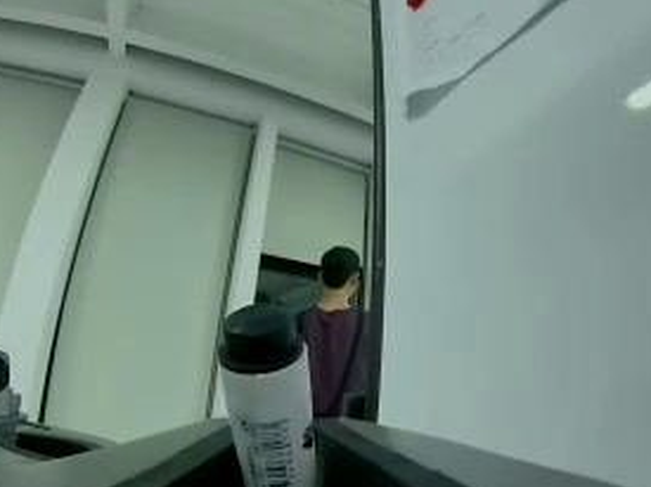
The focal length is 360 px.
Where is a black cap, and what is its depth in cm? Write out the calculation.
Location: (263, 341)
Edge pixels: (221, 339), (299, 339)
Size in the image = 299 − 221 = 78 px
Actual size ≈ 1.6 cm
Depth = focal length × actual size / size in the image = 360 × 1.6 / 78 = 7.4 cm
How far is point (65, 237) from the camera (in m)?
1.347
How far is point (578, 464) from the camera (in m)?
0.111
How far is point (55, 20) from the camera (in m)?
1.390
